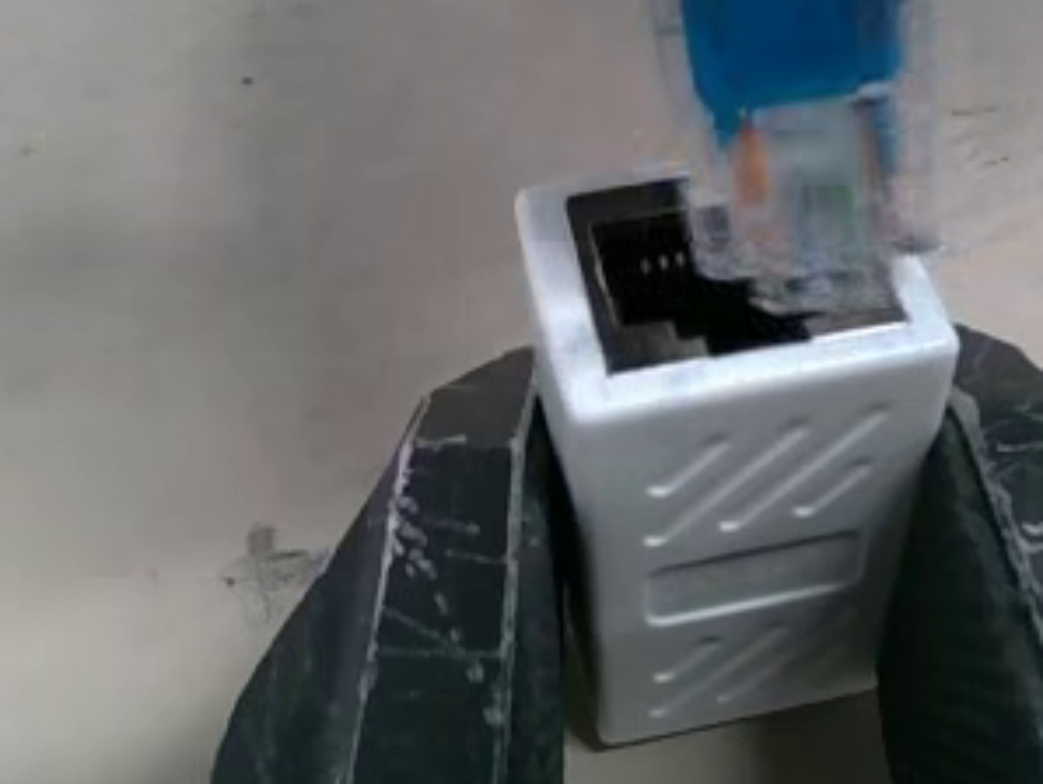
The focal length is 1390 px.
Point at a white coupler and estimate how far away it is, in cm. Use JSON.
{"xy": [736, 474], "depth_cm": 7.4}
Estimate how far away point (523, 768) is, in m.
0.06
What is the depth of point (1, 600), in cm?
9.6
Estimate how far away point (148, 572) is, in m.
0.10
